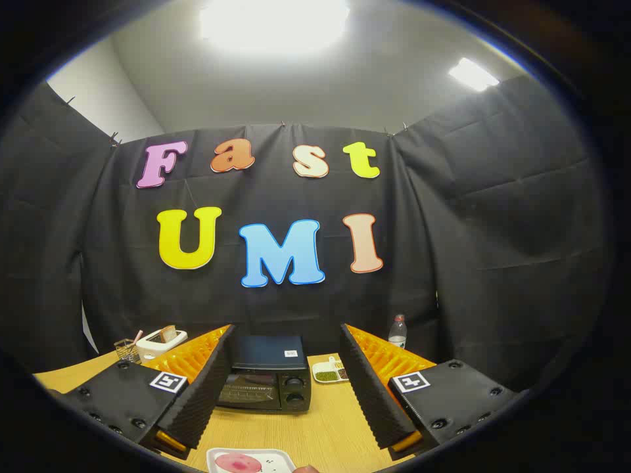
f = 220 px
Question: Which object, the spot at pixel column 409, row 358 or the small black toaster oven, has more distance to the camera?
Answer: The small black toaster oven.

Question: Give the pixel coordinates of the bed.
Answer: Bed not visible.

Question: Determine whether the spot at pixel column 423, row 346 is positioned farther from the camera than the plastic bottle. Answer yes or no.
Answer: Yes.

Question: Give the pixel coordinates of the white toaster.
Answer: column 155, row 344

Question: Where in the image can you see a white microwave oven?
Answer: Not in frame.

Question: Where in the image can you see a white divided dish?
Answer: column 328, row 372

